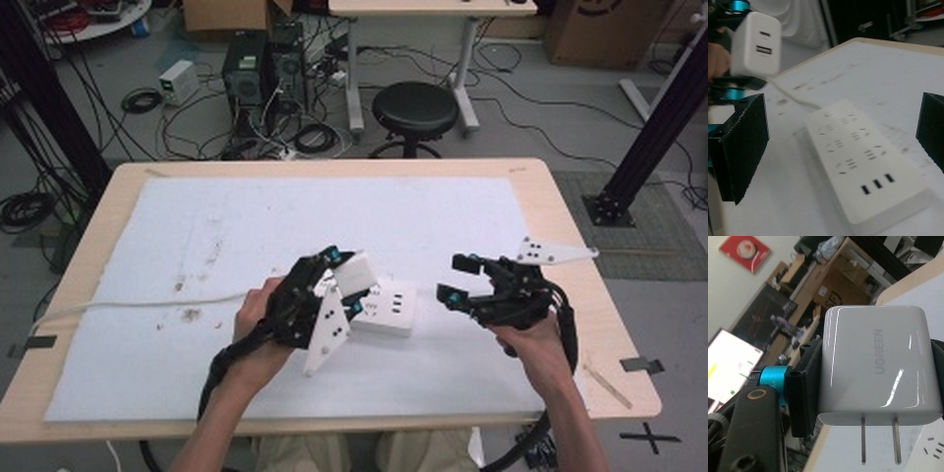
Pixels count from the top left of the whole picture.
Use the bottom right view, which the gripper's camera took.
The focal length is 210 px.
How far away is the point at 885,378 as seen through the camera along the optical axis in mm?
85

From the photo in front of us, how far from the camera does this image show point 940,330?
1.095ft

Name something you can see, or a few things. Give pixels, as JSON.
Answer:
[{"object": "white wall charger", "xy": [876, 367]}]

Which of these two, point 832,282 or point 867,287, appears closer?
point 832,282

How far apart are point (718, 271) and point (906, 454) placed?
11.286ft

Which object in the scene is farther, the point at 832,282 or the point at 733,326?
the point at 832,282

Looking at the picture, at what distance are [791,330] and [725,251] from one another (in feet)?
7.180

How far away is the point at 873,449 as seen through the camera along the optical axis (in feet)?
1.072

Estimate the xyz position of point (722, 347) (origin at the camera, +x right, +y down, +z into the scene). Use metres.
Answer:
(-0.742, -0.047, 1.669)

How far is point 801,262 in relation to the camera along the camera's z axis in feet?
9.828

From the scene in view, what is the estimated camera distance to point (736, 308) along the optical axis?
312.7cm

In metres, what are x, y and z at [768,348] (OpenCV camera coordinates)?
(-0.461, -0.045, 1.836)

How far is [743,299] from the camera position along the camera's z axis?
10.388 ft

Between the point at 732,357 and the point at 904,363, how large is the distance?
5.710 feet

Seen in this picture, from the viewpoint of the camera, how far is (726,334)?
5.550 ft

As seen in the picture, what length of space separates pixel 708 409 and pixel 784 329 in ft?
2.491

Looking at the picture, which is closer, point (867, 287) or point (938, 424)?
point (938, 424)

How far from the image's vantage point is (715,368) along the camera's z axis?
1.626 meters
